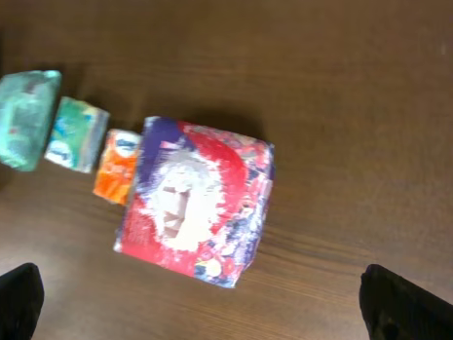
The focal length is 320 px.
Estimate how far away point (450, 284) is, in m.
0.26
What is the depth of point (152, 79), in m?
0.35
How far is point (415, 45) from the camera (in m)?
0.28
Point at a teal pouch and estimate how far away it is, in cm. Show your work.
Pixel: (15, 139)
Edges: (8, 164), (31, 72)
Apparent size = sqrt((31 - 8)**2 + (164 - 72)**2) = 95 px
Real size ~ 11.1 cm
Distance from the camera = focal length * real size / apparent size = 320 * 11.1 / 95 = 37.4 cm
